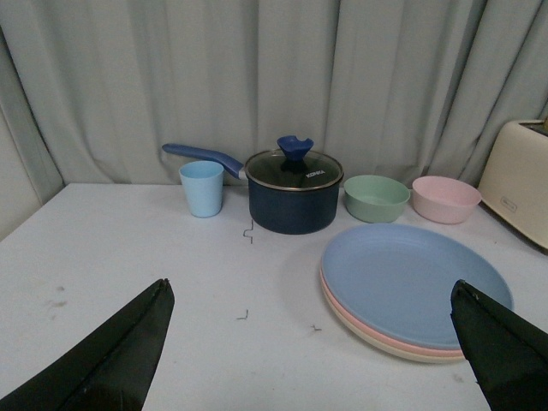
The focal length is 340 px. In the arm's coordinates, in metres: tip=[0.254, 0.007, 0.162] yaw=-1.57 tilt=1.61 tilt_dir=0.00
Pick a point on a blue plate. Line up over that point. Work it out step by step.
Blue plate: pixel (392, 274)
Spot straight below the gripper: below the picture
Offset right in the picture ≈ 0.167 m
Offset up in the picture ≈ 0.297 m
Picture right, in the arm's axes = (cos(yaw), sin(yaw)) = (cos(-1.57), sin(-1.57)) = (0.001, -1.000)
Picture up, in the arm's axes = (-sin(yaw), cos(yaw)) = (1.000, 0.001)
Move = offset right · picture right + offset up · picture up = 0.167 · (0.001, -1.000) + 0.297 · (1.000, 0.001) = (0.297, -0.167) m
Goal = tip + move = (0.254, 0.007) + (0.297, -0.167) = (0.551, -0.160) m
Length of the move = √(0.297² + (-0.167)²) = 0.341 m
Lined up before moving (within 0.02 m)? 0.341 ≥ 0.02, so no
